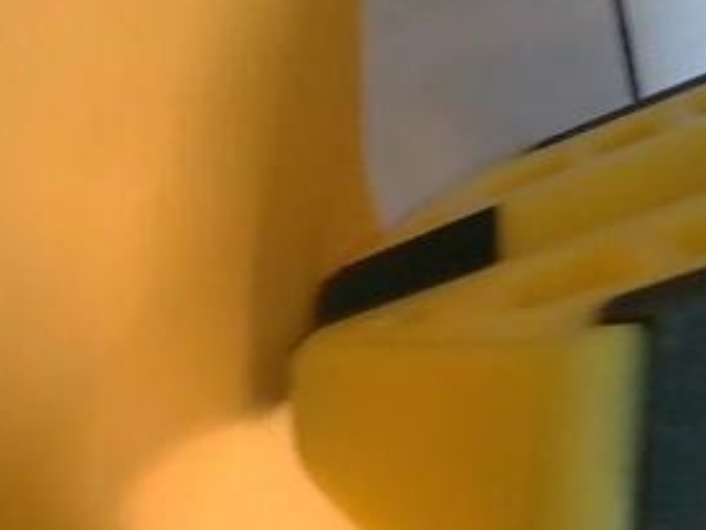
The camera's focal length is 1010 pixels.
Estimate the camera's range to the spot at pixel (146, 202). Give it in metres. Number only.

0.10

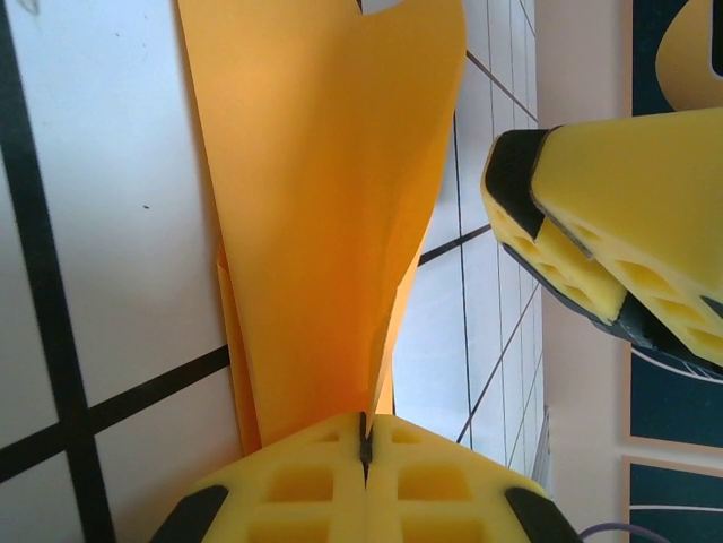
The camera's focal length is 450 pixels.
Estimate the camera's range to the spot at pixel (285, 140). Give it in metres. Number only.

0.10

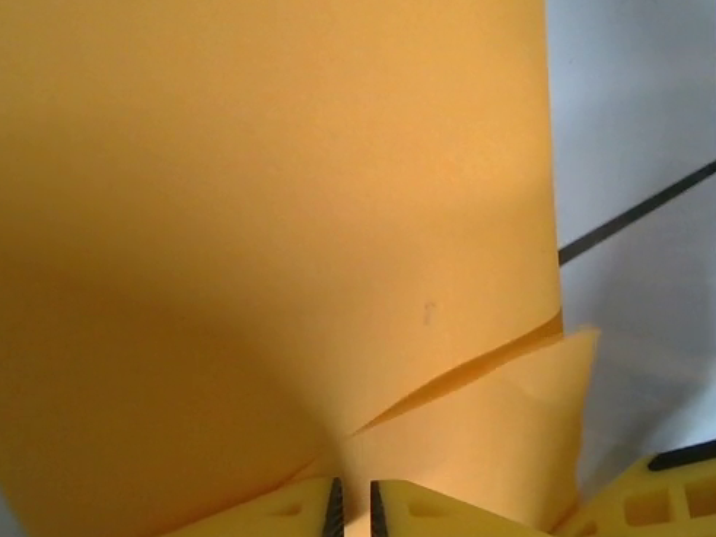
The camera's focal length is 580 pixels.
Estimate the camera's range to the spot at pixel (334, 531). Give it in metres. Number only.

0.08

